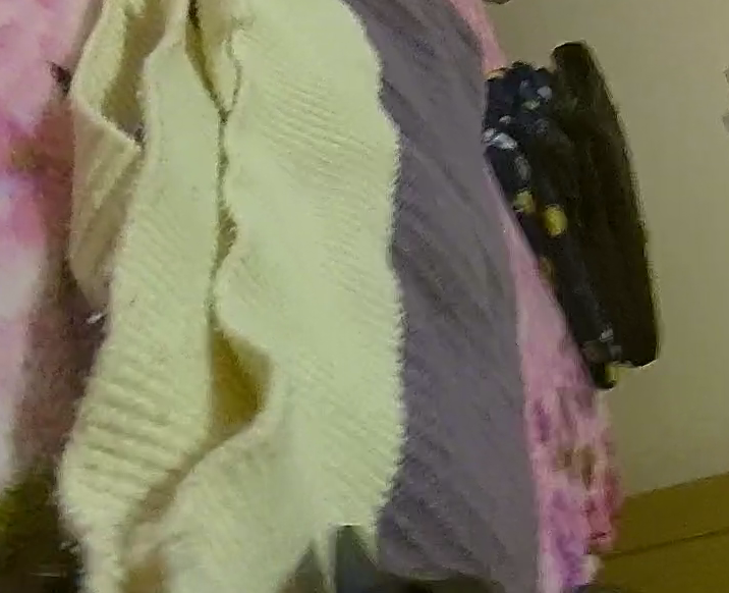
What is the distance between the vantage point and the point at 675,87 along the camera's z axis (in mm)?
1745

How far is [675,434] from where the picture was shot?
168.1 centimetres

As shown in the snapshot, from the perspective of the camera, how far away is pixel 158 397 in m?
0.133

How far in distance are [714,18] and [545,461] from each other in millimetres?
1620

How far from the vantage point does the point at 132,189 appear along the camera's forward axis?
15.7 centimetres

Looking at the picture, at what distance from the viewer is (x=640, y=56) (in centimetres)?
178.8

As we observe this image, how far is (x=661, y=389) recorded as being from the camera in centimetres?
171.0

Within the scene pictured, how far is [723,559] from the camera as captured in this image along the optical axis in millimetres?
1408

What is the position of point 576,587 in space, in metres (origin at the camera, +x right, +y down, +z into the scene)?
(0.164, 0.211, 0.521)

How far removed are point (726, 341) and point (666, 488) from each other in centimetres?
36.9

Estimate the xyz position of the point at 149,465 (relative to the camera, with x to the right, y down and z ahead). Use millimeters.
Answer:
(-37, 29, 124)

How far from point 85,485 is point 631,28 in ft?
6.503

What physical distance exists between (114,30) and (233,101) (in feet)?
0.128

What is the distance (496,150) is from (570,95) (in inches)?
4.22

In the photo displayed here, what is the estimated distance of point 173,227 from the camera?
6.27 inches

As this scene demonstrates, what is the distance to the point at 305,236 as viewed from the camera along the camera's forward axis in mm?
203

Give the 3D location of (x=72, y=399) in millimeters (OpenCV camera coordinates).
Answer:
(-61, 21, 149)

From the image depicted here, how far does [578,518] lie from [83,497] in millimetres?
558
